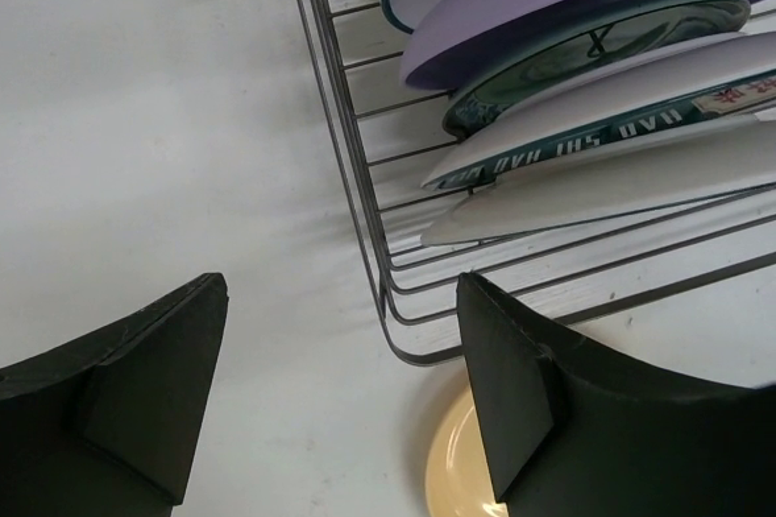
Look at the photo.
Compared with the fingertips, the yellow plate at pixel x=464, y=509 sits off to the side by 8.7 centimetres to the right.
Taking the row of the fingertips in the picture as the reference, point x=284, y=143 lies above it.
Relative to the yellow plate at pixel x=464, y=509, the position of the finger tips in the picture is higher.
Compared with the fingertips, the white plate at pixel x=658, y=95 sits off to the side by 9.9 centimetres to the right.
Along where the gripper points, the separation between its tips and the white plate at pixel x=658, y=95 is 4.9 centimetres.
